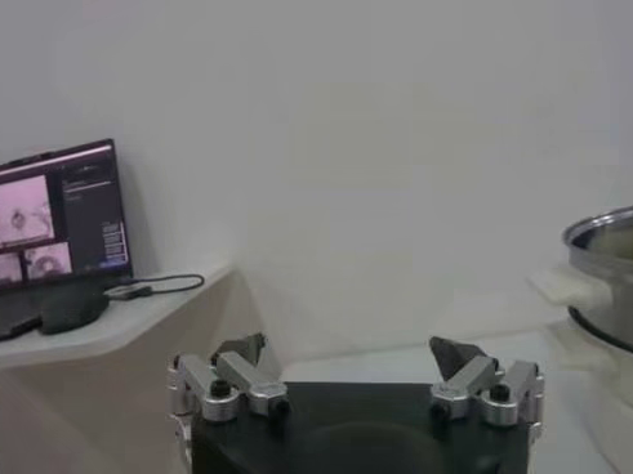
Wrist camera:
Q: Which one's nearer, the surface at (585, 443) or the surface at (245, 84)?
A: Weighing the surface at (585, 443) against the surface at (245, 84) for camera distance, the nearer is the surface at (585, 443).
Q: How much is the distance from the surface at (594, 222) to the surface at (585, 443)?
A: The distance of the surface at (594, 222) from the surface at (585, 443) is about 238 mm.
Q: Is the surface at (553, 443) less than 800 mm away from where the picture was taken?
A: yes
Q: How much more distant from the viewpoint is the surface at (406, 173) than the surface at (594, 222)?
A: The depth offset of the surface at (406, 173) relative to the surface at (594, 222) is 237 mm.
Q: How distant is the surface at (241, 247) from the surface at (245, 84)?
A: In the real scene, the surface at (245, 84) and the surface at (241, 247) are separated by 282 mm, point to point.
